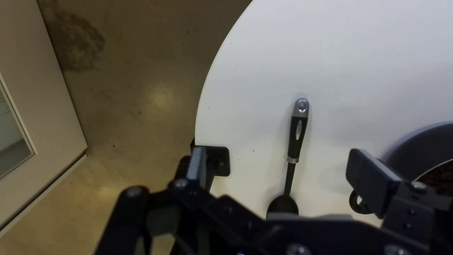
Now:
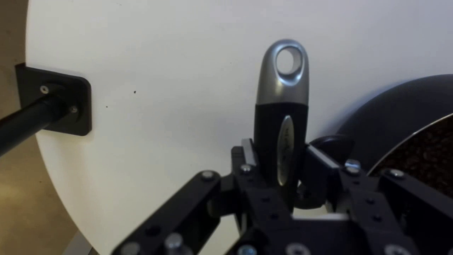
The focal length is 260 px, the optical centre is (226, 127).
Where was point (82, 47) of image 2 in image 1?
[224, 132]
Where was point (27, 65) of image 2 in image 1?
[195, 144]
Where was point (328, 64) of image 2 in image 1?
[370, 122]
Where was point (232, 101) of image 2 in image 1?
[311, 149]
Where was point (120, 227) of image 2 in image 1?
hidden
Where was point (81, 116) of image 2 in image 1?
[225, 166]
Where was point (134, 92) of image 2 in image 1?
[253, 150]
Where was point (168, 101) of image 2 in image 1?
[272, 153]
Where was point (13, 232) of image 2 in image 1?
hidden
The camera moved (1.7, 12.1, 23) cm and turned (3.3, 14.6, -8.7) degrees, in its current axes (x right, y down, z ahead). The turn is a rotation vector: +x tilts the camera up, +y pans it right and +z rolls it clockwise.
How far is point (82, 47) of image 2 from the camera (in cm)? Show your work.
In image 1: (224, 132)
Lens distortion: small
With the camera's turn undone = (224, 132) rotated by (-3.3, -14.6, 8.7) degrees = (154, 142)
Shift in y = 142 − 47 = 95 px
Pixels from centre = 142 − 127 = 15 px
Depth = (focal length × move down − pixels from centre × move ahead) / shift = (260 × 12.1 − 15 × 23) / 95 = (3146 − 345) / 95 = 2801 / 95 = 29.5 cm
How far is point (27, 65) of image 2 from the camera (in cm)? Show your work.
In image 1: (195, 144)
Lens distortion: small
With the camera's turn undone = (195, 144) rotated by (-3.3, -14.6, 8.7) degrees = (120, 150)
Shift in x = 120 − 27 = 93 px
Pixels from centre = 120 − 226 = -106 px
Depth = (focal length × move right − pixels from centre × move ahead) / shift = (260 × 1.7 − (-106) × 23) / 93 = (442 − (-2438)) / 93 = 2880 / 93 = 31.0 cm
